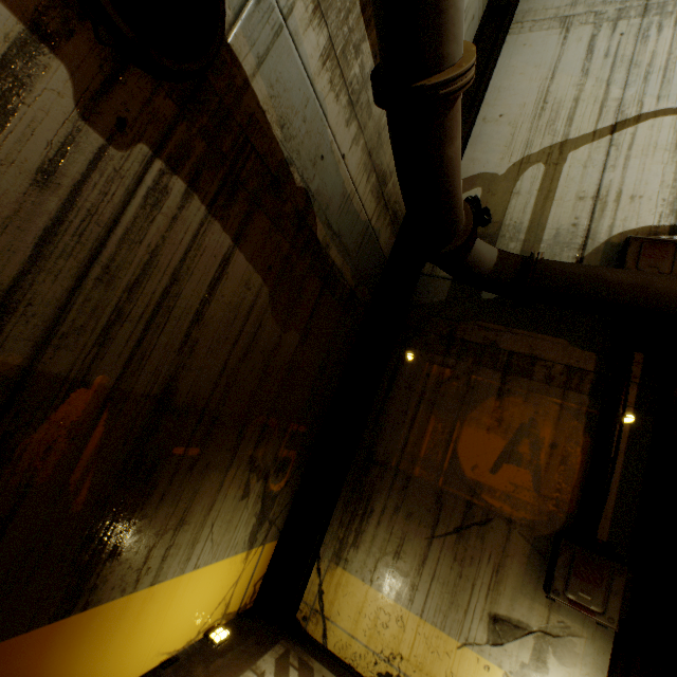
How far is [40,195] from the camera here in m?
1.46

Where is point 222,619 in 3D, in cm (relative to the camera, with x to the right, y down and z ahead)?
(-123, 299, 360)

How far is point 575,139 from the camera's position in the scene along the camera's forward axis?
490 cm

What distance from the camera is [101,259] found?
1.72 metres

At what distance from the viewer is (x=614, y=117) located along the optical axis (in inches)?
189

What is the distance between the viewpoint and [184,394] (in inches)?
94.6

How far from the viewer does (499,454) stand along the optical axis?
392 centimetres

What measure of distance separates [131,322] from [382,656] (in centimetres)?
428

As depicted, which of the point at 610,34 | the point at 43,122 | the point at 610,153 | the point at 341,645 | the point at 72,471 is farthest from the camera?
the point at 610,34

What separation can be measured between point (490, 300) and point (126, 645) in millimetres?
5006

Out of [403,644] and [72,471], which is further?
[403,644]

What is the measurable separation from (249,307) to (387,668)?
4.08 metres

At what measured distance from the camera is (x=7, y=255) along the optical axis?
141 centimetres

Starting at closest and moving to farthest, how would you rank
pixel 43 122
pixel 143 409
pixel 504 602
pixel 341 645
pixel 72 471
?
pixel 43 122
pixel 72 471
pixel 143 409
pixel 504 602
pixel 341 645

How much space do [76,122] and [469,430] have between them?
432 centimetres

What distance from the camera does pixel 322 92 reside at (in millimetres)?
2865

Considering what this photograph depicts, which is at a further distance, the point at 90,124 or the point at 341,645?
the point at 341,645

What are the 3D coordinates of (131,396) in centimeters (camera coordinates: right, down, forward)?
(-126, 35, 205)

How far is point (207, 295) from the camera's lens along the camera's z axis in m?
2.36

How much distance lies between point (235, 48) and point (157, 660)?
4.65 metres

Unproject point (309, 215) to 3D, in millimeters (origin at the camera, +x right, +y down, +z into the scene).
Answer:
(-270, -1143, 3141)

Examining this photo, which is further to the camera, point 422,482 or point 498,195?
point 498,195

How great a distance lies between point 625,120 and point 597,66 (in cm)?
120
